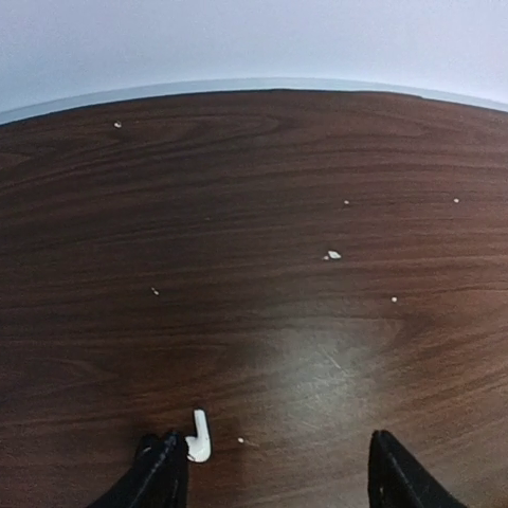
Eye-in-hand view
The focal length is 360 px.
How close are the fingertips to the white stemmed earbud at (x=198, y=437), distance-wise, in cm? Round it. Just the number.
12

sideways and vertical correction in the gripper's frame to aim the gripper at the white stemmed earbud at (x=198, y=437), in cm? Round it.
5 to the left, 9 down

